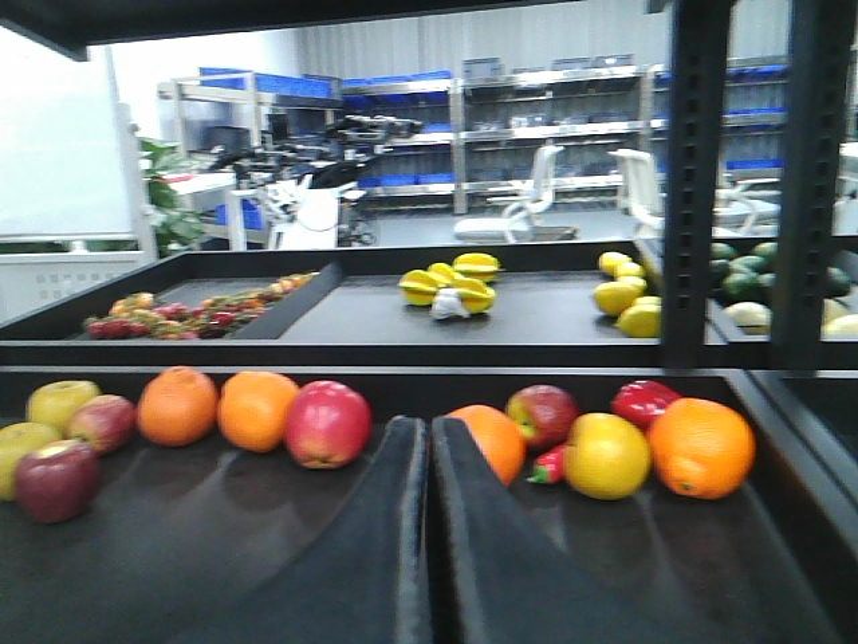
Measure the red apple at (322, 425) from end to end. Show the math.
True span ≈ 9.5 cm
Edges: (284, 425), (372, 425)
Apparent span = 372 - 284 = 88 px
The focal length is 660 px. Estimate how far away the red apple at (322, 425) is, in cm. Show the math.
Distance from the camera = focal length · true span / apparent span = 660 · 9.5 / 88 = 71.2 cm
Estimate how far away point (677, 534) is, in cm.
59.6
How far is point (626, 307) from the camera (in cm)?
118.7
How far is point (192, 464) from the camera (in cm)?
77.7
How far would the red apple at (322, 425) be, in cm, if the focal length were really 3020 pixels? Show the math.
Distance from the camera = focal length · true span / apparent span = 3020 · 9.5 / 88 = 326.0 cm
